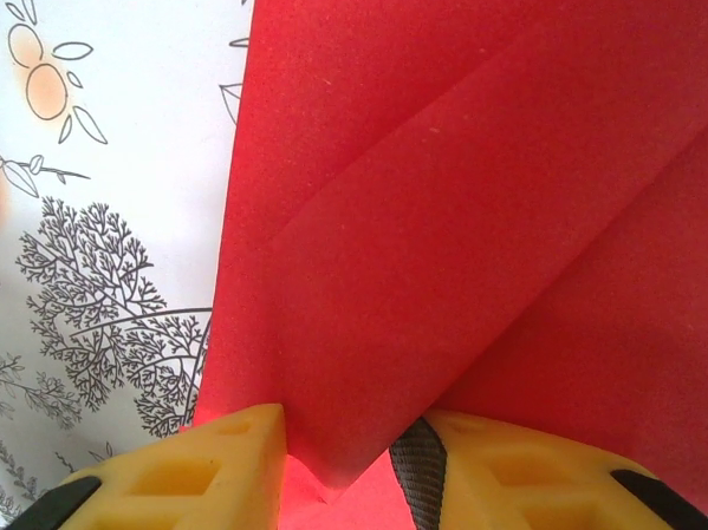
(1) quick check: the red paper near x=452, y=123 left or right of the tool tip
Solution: right
